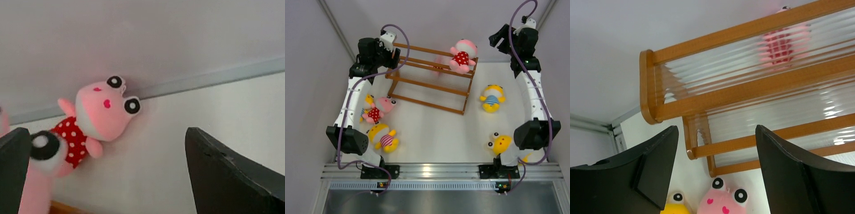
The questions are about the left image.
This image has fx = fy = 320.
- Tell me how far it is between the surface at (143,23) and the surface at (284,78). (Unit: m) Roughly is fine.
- Roughly 0.24 meters.
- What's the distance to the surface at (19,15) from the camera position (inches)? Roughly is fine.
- Roughly 18 inches from the viewpoint.
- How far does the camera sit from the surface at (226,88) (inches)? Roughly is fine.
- The surface at (226,88) sits about 22 inches away.
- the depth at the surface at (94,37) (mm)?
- It's about 496 millimeters away.
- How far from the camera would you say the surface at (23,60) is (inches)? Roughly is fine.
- It's 22 inches away.
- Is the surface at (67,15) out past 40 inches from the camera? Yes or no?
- no
